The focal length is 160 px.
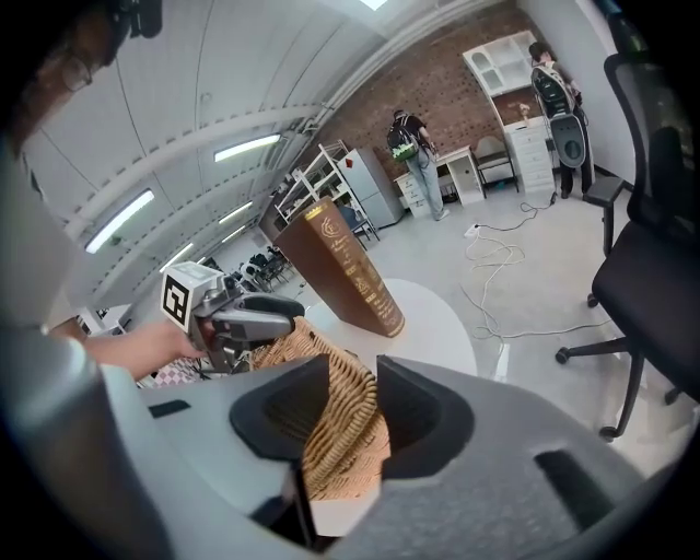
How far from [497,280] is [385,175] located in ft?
9.226

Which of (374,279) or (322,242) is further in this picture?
(374,279)

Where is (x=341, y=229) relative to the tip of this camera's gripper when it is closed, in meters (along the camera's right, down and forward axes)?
(-0.004, -0.108, 0.079)

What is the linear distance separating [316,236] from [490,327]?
101.6 cm

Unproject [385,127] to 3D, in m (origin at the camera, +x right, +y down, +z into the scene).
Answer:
(0.594, -2.614, 2.274)

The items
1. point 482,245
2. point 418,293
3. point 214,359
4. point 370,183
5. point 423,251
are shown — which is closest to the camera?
point 214,359

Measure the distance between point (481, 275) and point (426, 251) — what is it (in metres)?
0.753

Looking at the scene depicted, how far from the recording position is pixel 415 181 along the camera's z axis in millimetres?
2235

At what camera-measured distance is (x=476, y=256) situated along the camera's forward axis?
1173mm

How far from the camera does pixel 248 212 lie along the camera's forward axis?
5365 mm

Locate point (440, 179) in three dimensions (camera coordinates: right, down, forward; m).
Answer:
(1.471, -1.611, 2.320)

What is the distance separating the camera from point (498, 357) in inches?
23.26

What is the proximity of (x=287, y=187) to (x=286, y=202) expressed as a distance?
63.3 centimetres

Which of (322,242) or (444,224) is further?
(444,224)

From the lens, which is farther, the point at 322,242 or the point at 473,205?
the point at 473,205

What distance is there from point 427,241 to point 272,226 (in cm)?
539.0

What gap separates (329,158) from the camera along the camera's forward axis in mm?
2735

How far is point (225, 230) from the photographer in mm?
5006

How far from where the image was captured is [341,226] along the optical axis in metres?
0.186

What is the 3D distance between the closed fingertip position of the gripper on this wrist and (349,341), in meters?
0.204

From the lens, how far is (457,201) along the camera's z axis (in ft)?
7.315

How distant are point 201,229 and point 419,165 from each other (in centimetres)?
641.8

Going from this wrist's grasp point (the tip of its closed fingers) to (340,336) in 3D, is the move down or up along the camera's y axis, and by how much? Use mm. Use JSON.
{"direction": "down", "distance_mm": 68}

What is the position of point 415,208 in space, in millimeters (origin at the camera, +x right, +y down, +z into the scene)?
(1072, -1159, 2572)

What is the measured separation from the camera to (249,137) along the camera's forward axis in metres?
2.226

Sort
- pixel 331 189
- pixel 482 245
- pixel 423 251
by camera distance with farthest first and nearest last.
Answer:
pixel 331 189, pixel 423 251, pixel 482 245

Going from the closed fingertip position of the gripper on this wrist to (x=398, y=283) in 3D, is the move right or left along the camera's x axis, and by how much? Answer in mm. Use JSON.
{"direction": "right", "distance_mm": 111}
